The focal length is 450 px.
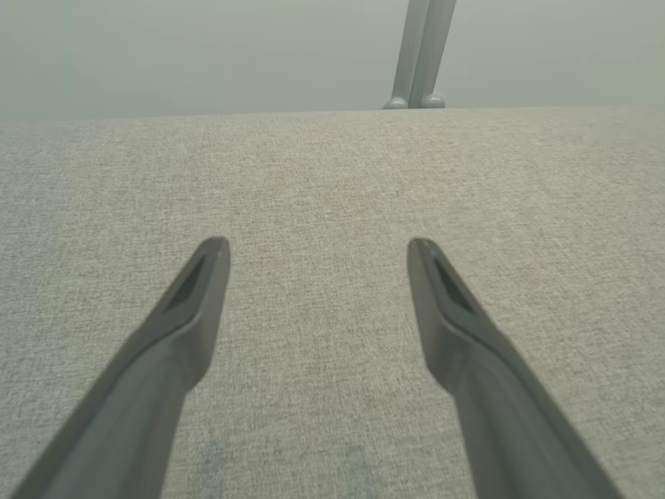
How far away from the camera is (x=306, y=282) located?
0.683ft

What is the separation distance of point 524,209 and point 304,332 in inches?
6.12

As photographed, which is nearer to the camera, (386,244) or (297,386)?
(297,386)

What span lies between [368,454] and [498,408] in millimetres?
101

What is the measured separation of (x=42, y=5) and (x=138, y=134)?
0.340 metres

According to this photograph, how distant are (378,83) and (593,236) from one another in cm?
48.1

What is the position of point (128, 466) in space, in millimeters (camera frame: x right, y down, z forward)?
(-28, 30, 62)

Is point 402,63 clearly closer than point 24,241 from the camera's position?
No

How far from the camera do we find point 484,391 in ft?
0.232

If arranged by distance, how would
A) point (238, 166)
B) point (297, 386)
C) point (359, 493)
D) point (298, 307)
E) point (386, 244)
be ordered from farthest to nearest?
point (238, 166)
point (386, 244)
point (298, 307)
point (297, 386)
point (359, 493)

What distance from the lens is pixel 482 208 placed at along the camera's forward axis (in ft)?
0.861

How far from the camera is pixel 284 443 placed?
6.14 inches

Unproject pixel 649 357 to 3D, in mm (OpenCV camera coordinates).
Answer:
(135, 46, 197)

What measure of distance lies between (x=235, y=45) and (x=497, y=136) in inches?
15.27

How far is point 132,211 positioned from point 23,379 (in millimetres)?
101

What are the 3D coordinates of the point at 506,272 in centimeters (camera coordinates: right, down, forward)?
(8.6, 1.1, 22.4)

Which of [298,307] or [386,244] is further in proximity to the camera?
[386,244]

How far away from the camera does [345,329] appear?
0.191 meters

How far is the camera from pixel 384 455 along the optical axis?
15.7 cm

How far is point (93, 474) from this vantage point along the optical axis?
0.058 metres

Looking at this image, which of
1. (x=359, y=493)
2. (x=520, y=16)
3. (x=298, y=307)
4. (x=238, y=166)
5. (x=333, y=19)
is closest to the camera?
(x=359, y=493)

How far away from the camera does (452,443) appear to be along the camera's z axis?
16.2 centimetres

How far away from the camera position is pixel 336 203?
25.5 centimetres
